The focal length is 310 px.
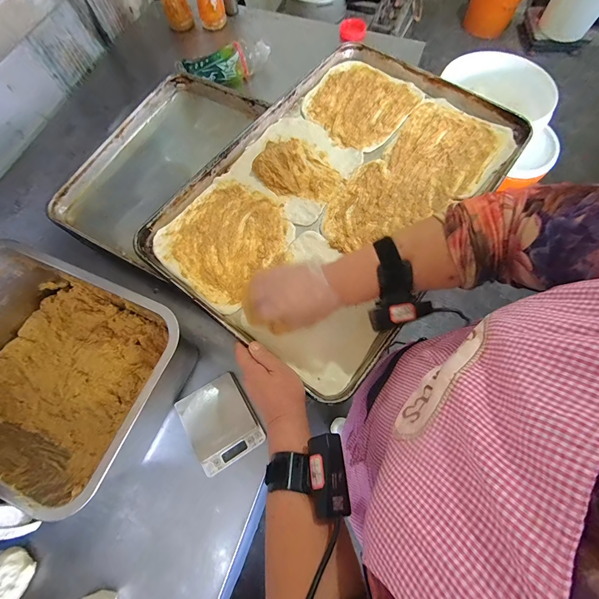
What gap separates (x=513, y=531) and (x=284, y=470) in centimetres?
21.5

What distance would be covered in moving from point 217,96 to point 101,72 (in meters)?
0.423

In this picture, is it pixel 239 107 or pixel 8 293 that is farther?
pixel 239 107

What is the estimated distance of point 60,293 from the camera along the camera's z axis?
1.786ft

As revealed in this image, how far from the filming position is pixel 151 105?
24.68 inches

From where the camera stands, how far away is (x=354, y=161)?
1.754 ft

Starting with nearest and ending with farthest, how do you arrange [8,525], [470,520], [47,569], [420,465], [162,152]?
1. [470,520]
2. [420,465]
3. [8,525]
4. [47,569]
5. [162,152]

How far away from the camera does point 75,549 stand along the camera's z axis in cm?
45.5

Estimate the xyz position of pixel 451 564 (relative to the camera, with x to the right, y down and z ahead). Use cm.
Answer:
(8.6, 15.0, 17.4)

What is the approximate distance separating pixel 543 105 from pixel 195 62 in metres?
0.996

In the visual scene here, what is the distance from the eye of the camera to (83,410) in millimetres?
479

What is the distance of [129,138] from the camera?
613 mm

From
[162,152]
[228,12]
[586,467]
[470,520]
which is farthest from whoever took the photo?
[228,12]

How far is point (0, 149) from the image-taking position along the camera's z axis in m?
0.698

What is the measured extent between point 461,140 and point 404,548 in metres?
0.609

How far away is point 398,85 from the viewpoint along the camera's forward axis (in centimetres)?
59.4

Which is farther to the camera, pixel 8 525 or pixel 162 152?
pixel 162 152

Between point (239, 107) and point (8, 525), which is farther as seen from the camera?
point (239, 107)

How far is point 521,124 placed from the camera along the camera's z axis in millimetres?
541

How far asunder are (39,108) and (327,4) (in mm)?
1152

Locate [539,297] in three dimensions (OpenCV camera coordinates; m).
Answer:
(0.189, -0.002, 0.241)

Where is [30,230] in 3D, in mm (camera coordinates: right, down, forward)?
(-566, -146, 643)

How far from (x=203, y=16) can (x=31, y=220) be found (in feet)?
2.246
